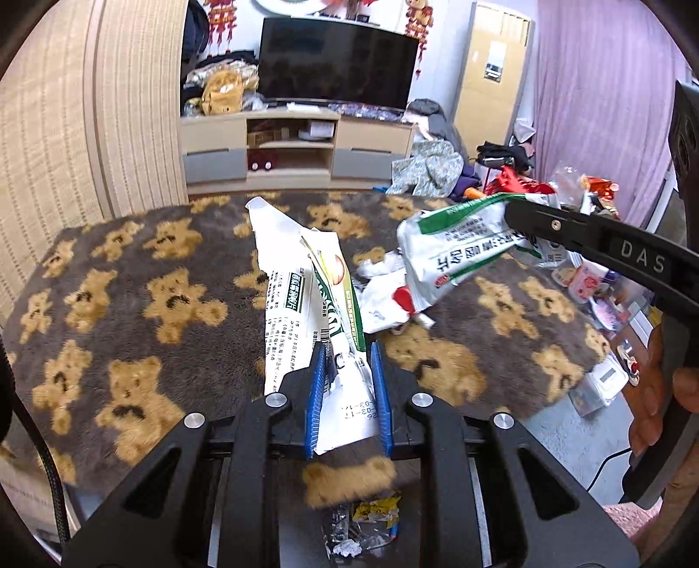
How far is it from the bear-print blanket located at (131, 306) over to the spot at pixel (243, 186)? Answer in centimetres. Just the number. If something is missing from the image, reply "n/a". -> 137.2
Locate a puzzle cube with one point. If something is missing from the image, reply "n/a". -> n/a
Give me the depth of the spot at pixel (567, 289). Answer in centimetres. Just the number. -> 45.6
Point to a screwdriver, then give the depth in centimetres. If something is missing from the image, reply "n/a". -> n/a
